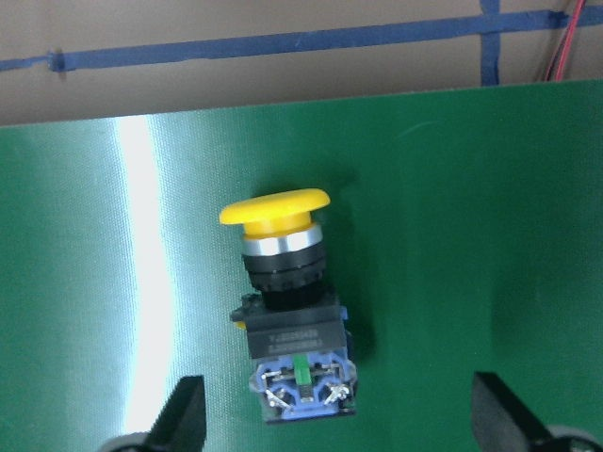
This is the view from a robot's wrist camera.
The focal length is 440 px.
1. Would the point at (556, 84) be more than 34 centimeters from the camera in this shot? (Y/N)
N
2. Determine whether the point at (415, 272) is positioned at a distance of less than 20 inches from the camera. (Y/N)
Y
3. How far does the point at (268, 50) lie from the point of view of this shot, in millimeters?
236 millimeters
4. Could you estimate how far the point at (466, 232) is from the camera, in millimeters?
169 millimeters
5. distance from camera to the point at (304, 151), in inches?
7 inches
